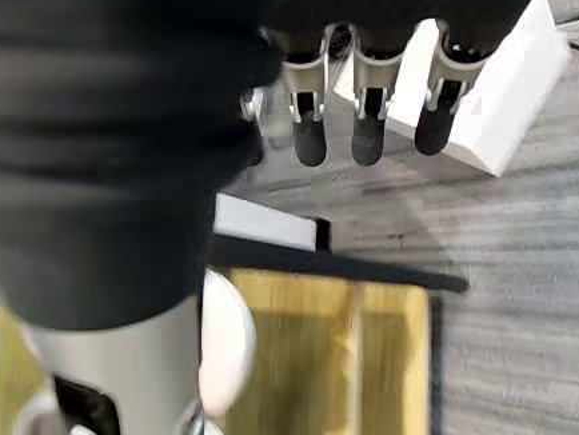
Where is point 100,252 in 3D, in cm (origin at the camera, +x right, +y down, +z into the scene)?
(-2.7, 0.5, 6.0)

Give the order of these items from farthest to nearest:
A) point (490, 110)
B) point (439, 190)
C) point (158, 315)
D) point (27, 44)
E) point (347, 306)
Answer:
point (439, 190) > point (490, 110) > point (347, 306) > point (158, 315) > point (27, 44)

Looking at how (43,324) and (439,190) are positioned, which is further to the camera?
(439,190)

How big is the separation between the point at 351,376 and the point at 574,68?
0.528 meters

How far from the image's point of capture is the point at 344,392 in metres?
0.416

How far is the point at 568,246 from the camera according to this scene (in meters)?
0.559

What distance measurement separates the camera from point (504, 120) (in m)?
0.562

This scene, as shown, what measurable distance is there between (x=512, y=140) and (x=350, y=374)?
418 mm

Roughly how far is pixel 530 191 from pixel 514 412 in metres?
0.309

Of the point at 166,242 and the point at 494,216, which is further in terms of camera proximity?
the point at 494,216

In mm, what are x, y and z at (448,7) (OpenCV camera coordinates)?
(25, -33, 68)

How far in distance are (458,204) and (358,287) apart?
30.8 cm

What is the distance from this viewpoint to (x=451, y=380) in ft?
2.021

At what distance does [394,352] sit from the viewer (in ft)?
1.865

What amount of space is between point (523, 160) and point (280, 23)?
0.644m

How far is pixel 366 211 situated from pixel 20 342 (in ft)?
1.824

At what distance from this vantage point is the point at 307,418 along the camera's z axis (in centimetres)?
43.0

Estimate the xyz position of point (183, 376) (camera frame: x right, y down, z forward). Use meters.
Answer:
(-0.021, 0.031, 0.080)

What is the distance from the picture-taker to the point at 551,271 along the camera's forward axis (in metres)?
0.566

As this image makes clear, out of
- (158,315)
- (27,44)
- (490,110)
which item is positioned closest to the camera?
(27,44)

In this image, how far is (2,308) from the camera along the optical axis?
35.8 centimetres

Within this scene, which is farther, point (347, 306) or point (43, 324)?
point (347, 306)

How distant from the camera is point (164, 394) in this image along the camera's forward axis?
0.078 metres
